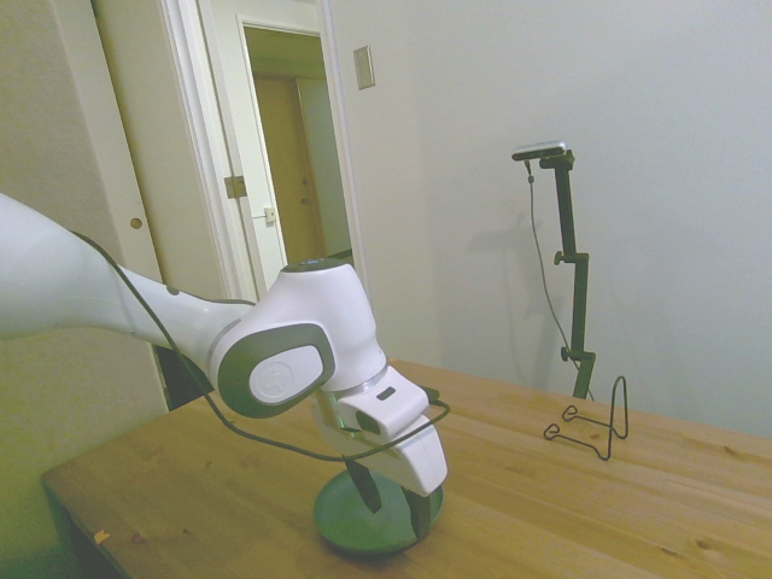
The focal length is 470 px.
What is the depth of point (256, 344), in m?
0.428
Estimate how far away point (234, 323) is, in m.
0.466
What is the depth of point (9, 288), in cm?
32.8
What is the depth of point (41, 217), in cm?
36.0
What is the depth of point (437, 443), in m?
0.489
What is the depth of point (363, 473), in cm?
60.5
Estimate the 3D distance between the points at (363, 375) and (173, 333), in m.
0.206
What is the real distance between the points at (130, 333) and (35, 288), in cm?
14.4
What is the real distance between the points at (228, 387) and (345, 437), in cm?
19.2
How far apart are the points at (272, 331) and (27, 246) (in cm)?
19.3
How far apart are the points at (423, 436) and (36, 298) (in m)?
0.353
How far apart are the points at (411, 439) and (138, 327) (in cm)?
29.8
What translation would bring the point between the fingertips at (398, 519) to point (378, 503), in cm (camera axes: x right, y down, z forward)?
-2.6, -0.6, 2.9
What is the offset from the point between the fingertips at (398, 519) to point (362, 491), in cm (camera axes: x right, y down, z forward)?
-4.6, -2.6, 2.1
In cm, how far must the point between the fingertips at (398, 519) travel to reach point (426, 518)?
5.8
